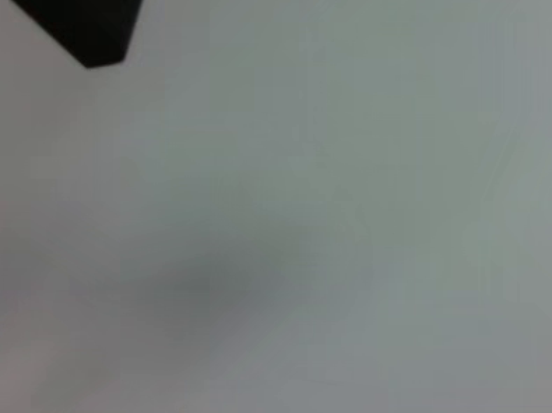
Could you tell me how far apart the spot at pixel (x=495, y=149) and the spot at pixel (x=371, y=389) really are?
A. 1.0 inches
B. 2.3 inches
B. 2.3 inches
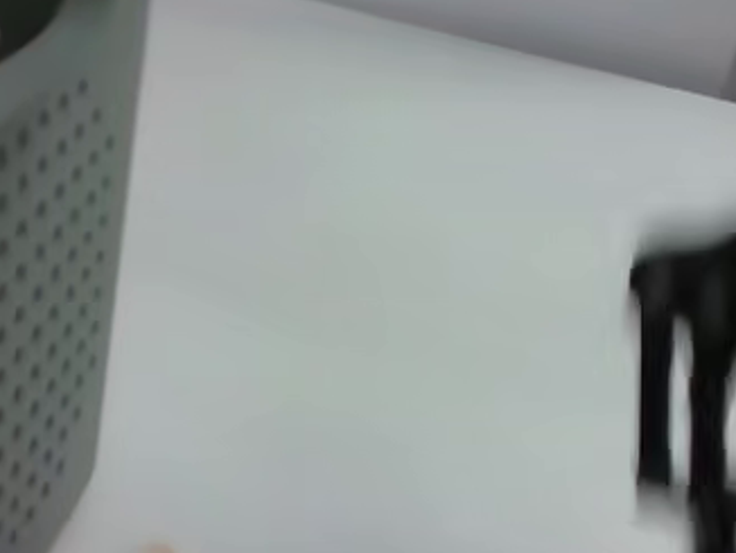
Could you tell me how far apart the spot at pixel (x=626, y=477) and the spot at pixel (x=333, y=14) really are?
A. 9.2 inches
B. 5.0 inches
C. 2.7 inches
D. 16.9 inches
D. 16.9 inches
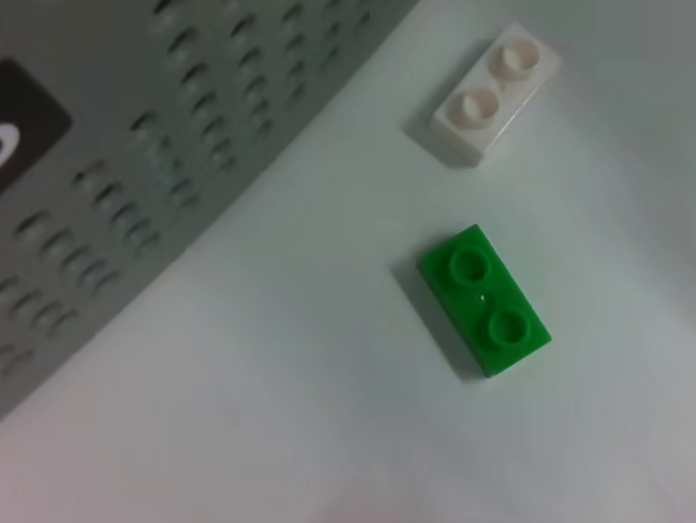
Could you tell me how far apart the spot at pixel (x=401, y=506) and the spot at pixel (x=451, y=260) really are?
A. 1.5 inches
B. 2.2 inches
B. 2.2 inches
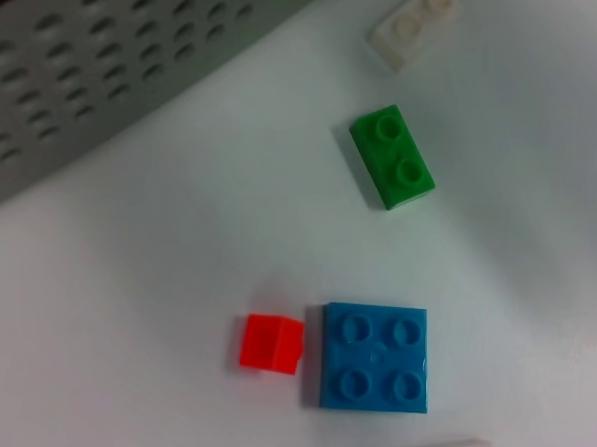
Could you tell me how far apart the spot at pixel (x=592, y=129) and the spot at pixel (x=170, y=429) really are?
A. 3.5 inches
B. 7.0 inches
B. 7.0 inches
